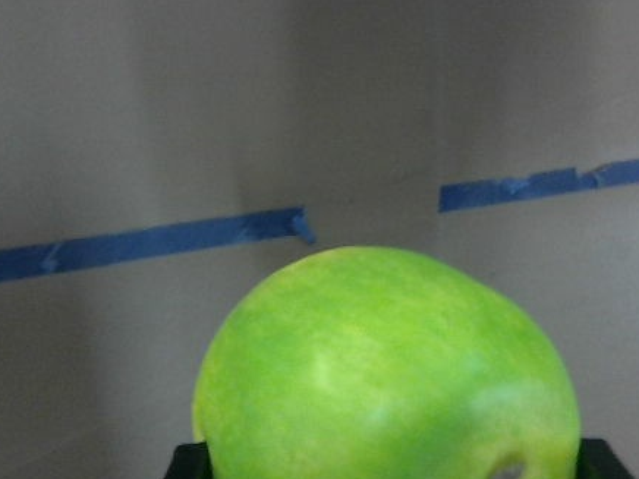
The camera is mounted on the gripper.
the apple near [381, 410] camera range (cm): 13
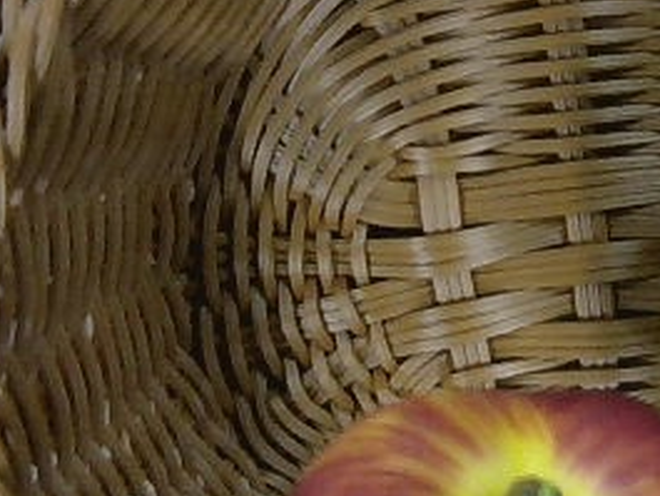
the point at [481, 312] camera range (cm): 25
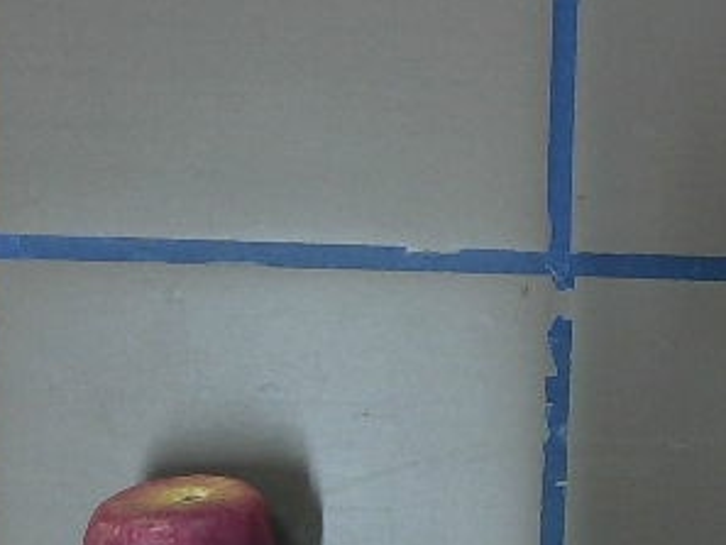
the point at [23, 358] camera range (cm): 49
